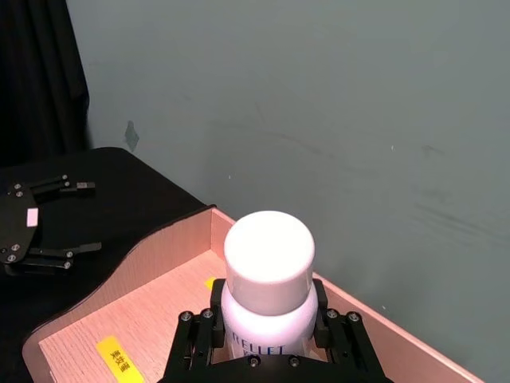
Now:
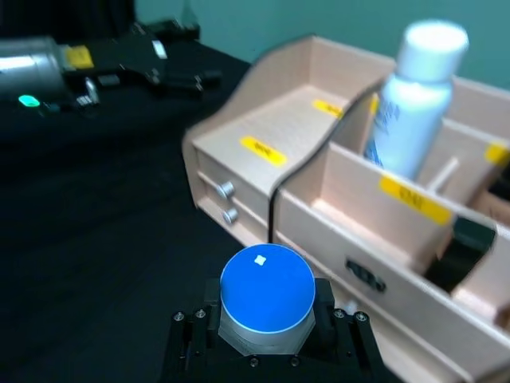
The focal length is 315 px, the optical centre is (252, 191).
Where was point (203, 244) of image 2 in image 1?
out of view
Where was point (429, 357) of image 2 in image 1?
out of view
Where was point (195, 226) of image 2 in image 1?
out of view
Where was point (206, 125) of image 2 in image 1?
[62, 320]
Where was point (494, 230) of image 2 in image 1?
out of view
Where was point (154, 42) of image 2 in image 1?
[28, 208]
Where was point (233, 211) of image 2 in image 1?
out of view
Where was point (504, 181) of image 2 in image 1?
out of view
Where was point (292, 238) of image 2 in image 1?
out of view
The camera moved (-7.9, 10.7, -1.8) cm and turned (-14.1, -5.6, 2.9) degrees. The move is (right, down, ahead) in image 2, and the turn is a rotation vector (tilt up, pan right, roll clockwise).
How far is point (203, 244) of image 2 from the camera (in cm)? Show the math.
Same point in image 1: out of view, so can't triangulate
Depth ≈ 30.8 cm
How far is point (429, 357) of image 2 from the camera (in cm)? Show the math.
Same point in image 1: out of view, so can't triangulate
Depth ≈ 20.6 cm
